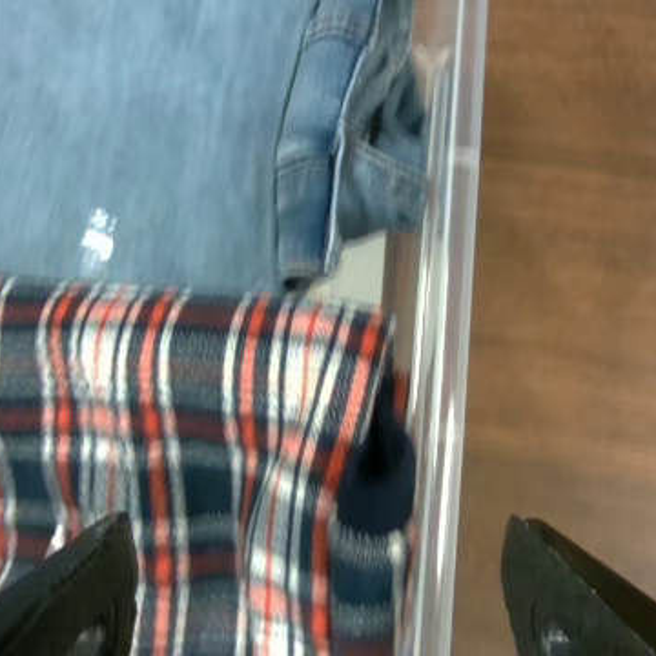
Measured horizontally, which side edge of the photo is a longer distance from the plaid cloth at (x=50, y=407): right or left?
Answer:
right
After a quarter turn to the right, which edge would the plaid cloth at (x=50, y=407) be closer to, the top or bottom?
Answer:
top
